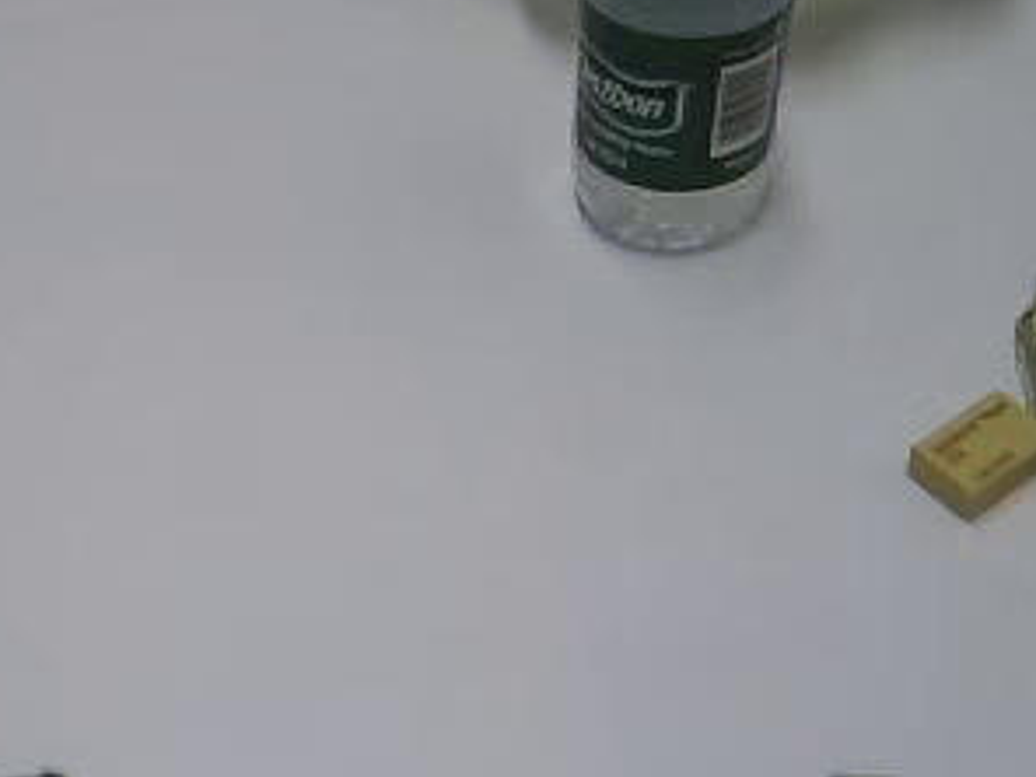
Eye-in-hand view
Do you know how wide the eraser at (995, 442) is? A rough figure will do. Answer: About 0.02 m
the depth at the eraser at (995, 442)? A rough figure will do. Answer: About 0.44 m
